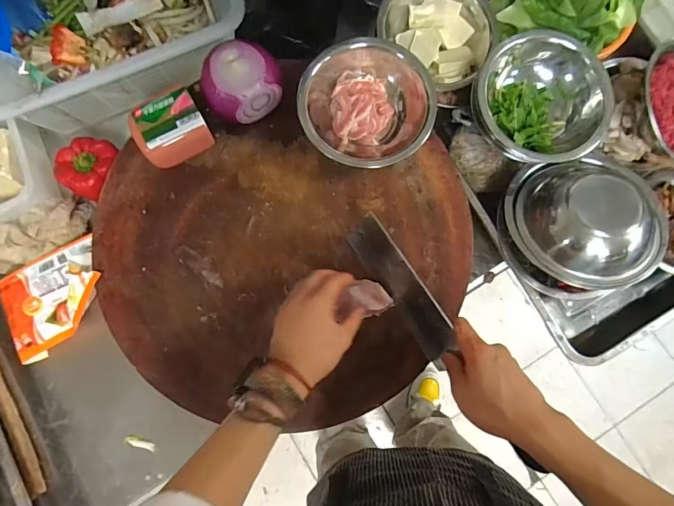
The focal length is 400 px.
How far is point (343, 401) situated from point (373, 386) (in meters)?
0.042

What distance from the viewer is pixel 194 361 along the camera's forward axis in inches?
19.43

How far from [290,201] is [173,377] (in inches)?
10.37

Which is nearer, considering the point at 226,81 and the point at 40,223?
the point at 226,81

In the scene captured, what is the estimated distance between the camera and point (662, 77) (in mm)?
529

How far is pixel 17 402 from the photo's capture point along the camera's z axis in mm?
564

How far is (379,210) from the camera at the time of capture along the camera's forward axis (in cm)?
53.1

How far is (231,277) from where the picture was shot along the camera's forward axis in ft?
1.690

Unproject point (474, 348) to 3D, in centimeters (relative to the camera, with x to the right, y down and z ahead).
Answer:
(13.7, 9.6, 40.0)

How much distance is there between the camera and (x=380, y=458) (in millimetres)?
653

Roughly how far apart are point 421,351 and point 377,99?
0.334 m

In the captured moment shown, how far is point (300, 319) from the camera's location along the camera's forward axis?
420 millimetres

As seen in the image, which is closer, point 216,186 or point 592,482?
point 592,482

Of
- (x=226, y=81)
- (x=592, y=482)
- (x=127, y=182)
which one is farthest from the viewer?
(x=127, y=182)

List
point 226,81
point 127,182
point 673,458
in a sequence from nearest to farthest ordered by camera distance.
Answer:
1. point 226,81
2. point 127,182
3. point 673,458

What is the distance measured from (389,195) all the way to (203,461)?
0.370 m

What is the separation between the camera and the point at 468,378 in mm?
388

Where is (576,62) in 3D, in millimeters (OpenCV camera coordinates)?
(299, -238, 501)

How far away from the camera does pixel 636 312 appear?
2.024 feet

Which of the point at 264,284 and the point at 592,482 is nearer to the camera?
the point at 592,482

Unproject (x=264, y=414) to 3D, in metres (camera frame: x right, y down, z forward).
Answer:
(-0.067, 0.148, 0.366)

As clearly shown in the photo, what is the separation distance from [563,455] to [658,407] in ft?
4.529

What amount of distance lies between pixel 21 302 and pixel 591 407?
5.039 feet
